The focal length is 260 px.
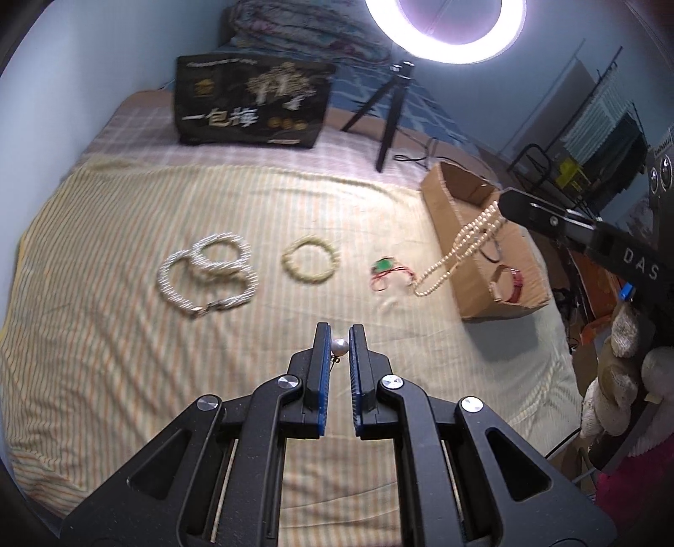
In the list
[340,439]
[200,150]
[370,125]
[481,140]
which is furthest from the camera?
[481,140]

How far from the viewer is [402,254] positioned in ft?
1.109

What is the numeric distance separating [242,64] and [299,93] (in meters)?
0.100

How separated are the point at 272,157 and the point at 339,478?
417 mm

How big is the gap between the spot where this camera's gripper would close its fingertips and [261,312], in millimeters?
134

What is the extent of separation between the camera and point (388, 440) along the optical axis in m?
0.210

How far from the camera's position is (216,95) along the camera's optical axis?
0.283m

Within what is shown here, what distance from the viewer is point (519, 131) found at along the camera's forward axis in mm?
1607

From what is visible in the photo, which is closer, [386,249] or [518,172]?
[386,249]

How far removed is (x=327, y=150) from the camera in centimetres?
41.9

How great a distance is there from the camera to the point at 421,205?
1.345 feet

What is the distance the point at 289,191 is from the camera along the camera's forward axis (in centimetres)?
33.3

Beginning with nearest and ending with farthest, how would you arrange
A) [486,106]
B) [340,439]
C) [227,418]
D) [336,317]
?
[227,418], [340,439], [336,317], [486,106]

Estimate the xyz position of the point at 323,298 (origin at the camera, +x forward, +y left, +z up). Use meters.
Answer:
(0.271, 0.015, -0.034)

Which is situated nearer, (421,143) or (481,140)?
(421,143)

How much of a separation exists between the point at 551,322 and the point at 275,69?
65.8 centimetres

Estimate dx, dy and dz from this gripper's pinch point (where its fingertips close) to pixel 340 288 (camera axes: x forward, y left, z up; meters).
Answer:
(0.152, -0.003, 0.010)

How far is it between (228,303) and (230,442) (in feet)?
0.602

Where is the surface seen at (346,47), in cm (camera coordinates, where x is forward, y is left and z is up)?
(81.0, -3.5, 92.5)

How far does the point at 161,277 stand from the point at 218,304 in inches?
2.73

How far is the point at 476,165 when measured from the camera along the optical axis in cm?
63.3

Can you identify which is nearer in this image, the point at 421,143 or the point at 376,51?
the point at 421,143

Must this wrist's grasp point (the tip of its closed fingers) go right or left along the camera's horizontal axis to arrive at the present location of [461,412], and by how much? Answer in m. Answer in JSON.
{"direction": "right", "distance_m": 0.038}

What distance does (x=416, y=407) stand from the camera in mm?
67

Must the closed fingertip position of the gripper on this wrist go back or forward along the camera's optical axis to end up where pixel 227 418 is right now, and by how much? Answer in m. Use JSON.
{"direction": "back", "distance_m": 0.066}

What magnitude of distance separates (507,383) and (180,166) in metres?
0.544

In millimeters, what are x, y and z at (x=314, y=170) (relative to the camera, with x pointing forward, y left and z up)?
(375, 35, 144)
